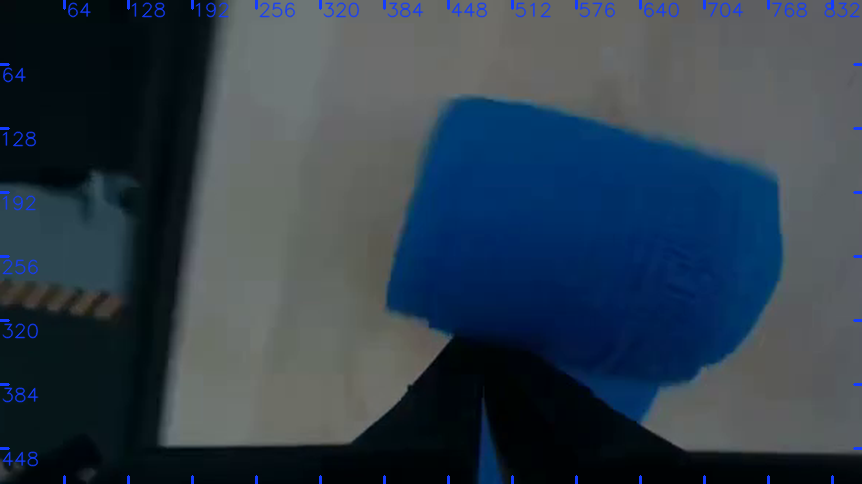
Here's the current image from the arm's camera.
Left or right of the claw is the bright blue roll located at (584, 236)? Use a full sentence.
The lateral correction needed for the bright blue roll located at (584, 236) is to the right.
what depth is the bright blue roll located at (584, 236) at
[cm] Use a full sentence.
The image puts the bright blue roll located at (584, 236) at a depth of 9.1 cm.
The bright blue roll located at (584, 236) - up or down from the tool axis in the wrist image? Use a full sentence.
In this camera frame, the fingers aim at the bright blue roll located at (584, 236) once they move up.
